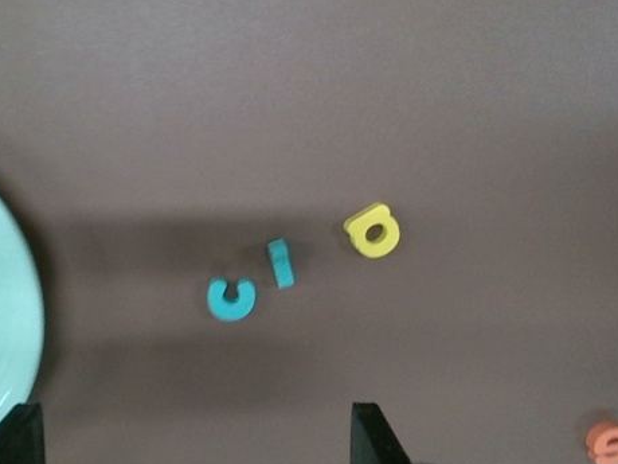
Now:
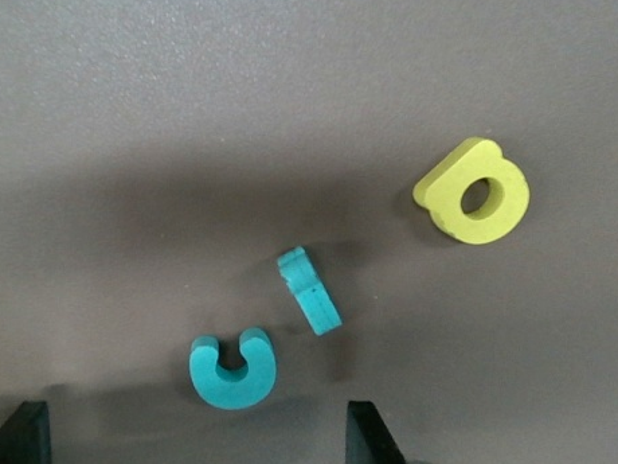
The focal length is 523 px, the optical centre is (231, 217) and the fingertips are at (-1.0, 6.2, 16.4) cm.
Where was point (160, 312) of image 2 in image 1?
[197, 260]
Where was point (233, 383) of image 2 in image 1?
[229, 305]
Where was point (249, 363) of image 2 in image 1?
[240, 296]
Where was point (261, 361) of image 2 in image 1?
[247, 296]
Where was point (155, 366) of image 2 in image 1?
[186, 290]
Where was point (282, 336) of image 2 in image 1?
[261, 285]
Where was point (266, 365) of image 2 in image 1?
[249, 298]
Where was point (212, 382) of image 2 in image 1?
[218, 303]
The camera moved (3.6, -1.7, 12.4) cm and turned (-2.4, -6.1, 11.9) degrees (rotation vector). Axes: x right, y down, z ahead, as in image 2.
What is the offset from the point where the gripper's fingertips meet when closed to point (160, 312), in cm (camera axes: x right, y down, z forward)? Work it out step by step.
Same point in image 1: (197, 260)
Lens distortion: small
Without the rotation = (197, 260) rotated by (2.4, 6.1, -11.9) degrees = (260, 238)
Parallax in x = 260 - 160 = 100 px
Pixels from centre = 260 - 231 = 29 px
Depth = (focal length × move right - pixels from centre × move ahead) / parallax = (523 × 3.6 - 29 × 12.4) / 100 = (1882.8 - 359.6) / 100 = 1523.2 / 100 = 15.2 cm
Right of the camera = (x - centre x) × depth / focal length = (160 - 231) × 15.2 / 523 = -2.1 cm
Down from the camera = (y - centre y) × depth / focal length = (312 - 217) × 15.2 / 523 = 2.8 cm
Offset = (right, down, depth) - fingertips = (-2.1, 2.8, 15.2) - (-1.0, 6.2, 16.4) = (-1.1, -3.4, -1.2) cm
If I closed now, would that point be between the fingertips? no
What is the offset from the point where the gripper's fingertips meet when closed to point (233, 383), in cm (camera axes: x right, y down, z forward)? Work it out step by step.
Same point in image 1: (229, 305)
Lens distortion: small
Without the rotation = (229, 305) rotated by (2.4, 6.1, -11.9) degrees = (300, 276)
Parallax in y = 276 - 383 = -107 px
Pixels from centre = 276 - 217 = 59 px
Depth = (focal length × move down - pixels from centre × move ahead) / parallax = (523 × (-1.7) - 59 × 12.4) / (-107) = (-889.1 - 731.6) / (-107) = -1620.7 / (-107) = 15.1 cm
Right of the camera = (x - centre x) × depth / focal length = (233 - 231) × 15.1 / 523 = 0.1 cm
Down from the camera = (y - centre y) × depth / focal length = (383 - 217) × 15.1 / 523 = 4.8 cm
Offset = (right, down, depth) - fingertips = (0.1, 4.8, 15.1) - (-1.0, 6.2, 16.4) = (1.1, -1.4, -1.3) cm
If I closed now, would that point be between the fingertips? maybe
